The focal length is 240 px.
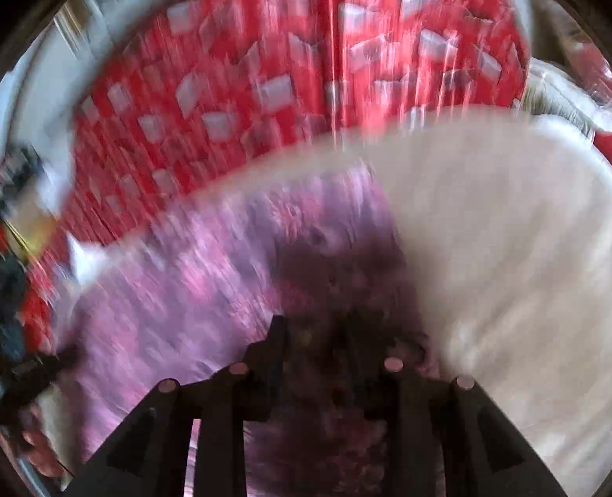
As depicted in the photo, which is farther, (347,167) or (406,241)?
(347,167)

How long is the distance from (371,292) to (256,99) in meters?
0.260

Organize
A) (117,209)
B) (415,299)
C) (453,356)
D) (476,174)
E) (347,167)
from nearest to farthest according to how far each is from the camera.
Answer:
(453,356) < (415,299) < (476,174) < (347,167) < (117,209)

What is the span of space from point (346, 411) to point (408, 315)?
0.166ft

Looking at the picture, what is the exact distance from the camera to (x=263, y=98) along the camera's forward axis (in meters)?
0.248

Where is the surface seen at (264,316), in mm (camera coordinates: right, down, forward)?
(-23, 36, 126)

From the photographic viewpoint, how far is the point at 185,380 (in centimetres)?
11.9

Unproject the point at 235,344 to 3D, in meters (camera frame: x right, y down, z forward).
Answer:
(-0.039, 0.053, 0.122)

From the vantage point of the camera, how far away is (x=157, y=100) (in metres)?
0.235

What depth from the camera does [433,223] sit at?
10.9 cm

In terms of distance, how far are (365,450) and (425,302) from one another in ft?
0.231

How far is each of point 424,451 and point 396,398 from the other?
22mm

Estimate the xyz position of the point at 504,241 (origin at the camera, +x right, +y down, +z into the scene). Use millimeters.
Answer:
(98, -5, 90)

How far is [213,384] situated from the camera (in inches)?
2.57

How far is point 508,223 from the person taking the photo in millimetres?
93

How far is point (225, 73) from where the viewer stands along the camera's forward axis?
220mm

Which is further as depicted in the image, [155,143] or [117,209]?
[117,209]

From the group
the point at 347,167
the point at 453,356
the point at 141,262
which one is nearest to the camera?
the point at 453,356

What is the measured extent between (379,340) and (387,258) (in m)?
0.044

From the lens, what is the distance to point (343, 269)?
0.124 metres

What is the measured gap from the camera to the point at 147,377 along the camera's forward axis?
129 millimetres

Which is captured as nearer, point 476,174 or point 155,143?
point 476,174

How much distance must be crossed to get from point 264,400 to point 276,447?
43mm
